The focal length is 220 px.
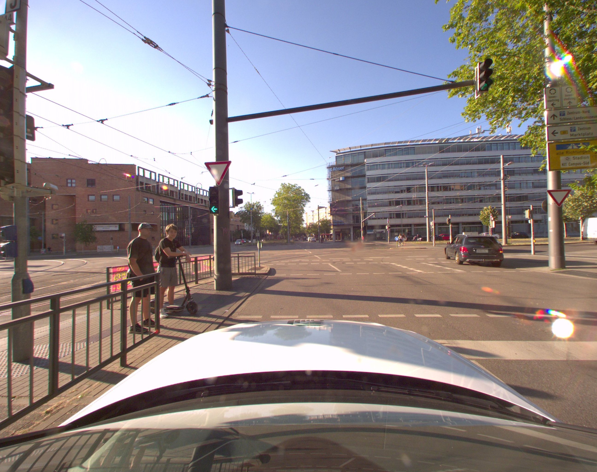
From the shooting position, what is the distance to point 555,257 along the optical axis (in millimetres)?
13217

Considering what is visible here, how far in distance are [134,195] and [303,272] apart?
59.6 metres

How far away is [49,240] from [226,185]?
69687 millimetres

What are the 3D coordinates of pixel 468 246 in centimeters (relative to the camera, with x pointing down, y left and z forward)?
(59, -833, 1119)

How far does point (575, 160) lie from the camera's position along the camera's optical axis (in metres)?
9.35

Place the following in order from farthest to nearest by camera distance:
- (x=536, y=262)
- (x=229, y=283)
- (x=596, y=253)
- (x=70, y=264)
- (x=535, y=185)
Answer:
(x=535, y=185) → (x=70, y=264) → (x=596, y=253) → (x=536, y=262) → (x=229, y=283)

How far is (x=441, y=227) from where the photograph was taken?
58331 millimetres

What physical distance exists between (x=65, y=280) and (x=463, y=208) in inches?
2754

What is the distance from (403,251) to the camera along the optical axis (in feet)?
69.0

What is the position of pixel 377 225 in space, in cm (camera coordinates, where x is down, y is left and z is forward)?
(-251, -1972, 5897)

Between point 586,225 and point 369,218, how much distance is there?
39.1 meters

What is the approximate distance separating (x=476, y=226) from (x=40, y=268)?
7633 centimetres

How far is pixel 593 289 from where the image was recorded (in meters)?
6.20

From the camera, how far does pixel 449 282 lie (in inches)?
292

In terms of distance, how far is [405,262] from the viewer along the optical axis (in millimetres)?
13092

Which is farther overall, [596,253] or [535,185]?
[535,185]

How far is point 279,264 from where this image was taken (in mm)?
13616

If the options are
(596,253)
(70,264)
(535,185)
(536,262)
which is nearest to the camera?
(536,262)

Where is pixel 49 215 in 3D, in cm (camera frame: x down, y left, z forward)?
(-434, 5698, 5028)

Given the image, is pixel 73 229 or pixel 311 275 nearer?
pixel 311 275

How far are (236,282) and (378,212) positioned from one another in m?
56.2

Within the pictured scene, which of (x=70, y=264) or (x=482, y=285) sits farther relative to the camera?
(x=70, y=264)

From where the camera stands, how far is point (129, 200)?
172 feet
